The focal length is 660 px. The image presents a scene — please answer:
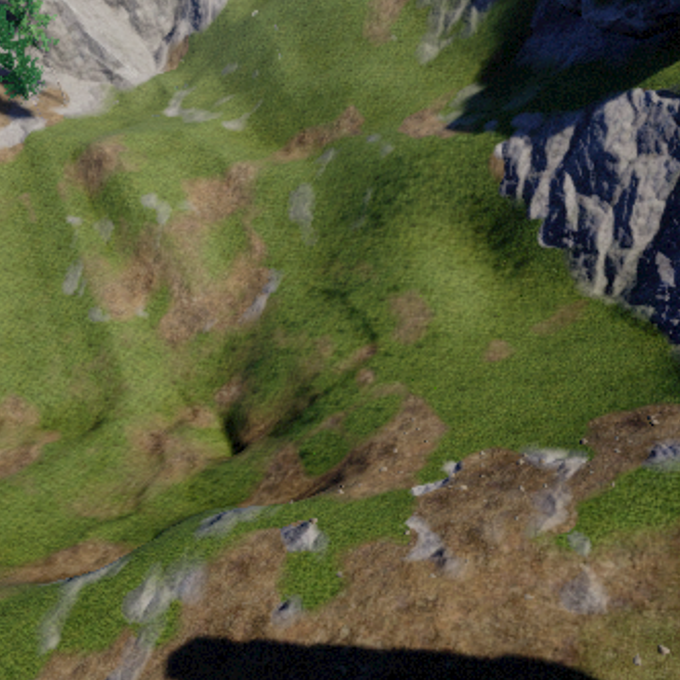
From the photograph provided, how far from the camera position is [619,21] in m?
44.2

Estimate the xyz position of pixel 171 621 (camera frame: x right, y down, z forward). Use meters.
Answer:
(-6.39, 10.67, 23.15)

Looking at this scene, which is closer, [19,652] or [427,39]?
[19,652]

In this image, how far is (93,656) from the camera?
22465mm

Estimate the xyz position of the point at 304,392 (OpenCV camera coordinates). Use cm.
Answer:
(-240, 330, 3993)

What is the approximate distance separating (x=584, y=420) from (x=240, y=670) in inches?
713

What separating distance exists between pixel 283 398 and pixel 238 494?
806 cm

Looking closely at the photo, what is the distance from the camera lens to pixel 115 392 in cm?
4365

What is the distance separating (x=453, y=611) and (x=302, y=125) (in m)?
47.0

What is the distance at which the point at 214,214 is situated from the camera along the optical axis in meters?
53.4

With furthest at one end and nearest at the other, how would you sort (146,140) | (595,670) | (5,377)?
(146,140) > (5,377) > (595,670)

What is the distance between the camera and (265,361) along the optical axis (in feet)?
142

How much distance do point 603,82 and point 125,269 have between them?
34.1 metres

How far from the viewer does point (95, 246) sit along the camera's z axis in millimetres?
51471

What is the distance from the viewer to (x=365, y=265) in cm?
4574

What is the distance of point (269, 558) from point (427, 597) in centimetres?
631

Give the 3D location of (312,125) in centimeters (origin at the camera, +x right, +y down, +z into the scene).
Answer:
(-289, -1799, 5849)

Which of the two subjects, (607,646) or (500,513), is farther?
(500,513)

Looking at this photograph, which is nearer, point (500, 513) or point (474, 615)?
point (474, 615)

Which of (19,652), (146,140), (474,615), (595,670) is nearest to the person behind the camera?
(595,670)

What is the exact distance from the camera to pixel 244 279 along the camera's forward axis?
163 feet

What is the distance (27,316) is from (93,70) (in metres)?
32.7

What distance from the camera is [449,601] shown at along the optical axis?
71.5 ft
